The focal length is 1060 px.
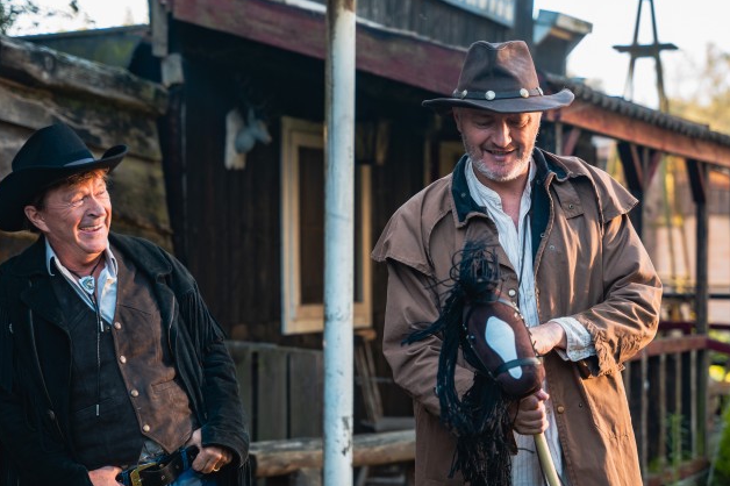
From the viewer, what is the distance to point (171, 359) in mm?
2990

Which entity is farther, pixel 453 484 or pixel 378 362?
pixel 378 362

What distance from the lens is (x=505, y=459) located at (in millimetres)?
2638

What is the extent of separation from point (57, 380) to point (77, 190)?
0.52m

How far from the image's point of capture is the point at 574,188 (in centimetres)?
299

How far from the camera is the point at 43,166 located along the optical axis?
9.21 ft

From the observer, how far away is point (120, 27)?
282 inches

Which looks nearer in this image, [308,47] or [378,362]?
[308,47]

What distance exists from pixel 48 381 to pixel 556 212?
1442 mm

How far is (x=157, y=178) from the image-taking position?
6.30 meters

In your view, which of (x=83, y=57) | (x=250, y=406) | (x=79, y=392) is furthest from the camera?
(x=83, y=57)

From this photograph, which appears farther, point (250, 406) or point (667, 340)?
point (667, 340)

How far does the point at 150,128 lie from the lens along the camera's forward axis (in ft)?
21.0

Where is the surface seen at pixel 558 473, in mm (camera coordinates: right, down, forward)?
(514, 613, 2827)

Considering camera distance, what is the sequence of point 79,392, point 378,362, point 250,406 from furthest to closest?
point 378,362 > point 250,406 > point 79,392

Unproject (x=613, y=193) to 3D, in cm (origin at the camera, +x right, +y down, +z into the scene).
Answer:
(69, -14, 299)

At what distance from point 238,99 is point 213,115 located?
0.25 meters

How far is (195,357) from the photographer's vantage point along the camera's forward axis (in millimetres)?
3075

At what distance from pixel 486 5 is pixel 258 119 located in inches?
145

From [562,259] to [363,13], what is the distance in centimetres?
613

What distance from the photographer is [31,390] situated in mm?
2757

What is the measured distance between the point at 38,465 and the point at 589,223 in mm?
1613

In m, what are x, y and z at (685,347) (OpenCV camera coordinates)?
(2.31, 0.75, 7.72)
